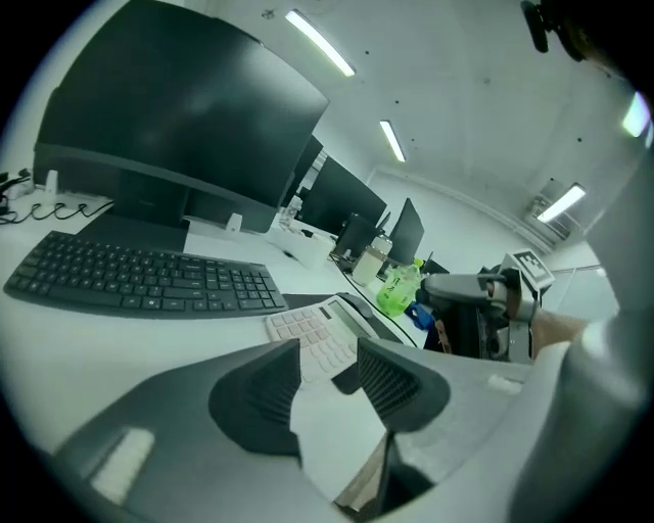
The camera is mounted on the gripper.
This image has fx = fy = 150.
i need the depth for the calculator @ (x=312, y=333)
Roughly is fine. Around 206 millimeters.
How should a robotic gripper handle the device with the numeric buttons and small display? It should grip the device gently by its sides, avoiding pressure on the buttons and the display.
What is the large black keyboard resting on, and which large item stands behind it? The keyboard rests on the white desk, with a large dark monitor standing behind it.
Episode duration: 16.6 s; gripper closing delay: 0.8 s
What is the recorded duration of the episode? 16.6 s
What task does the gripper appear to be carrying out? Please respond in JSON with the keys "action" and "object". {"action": "reaching for or grasping", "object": "calculator"}
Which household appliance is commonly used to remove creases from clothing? An iron
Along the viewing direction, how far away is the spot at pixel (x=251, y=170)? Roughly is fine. The camera is 248 millimeters from the spot at pixel (x=251, y=170).
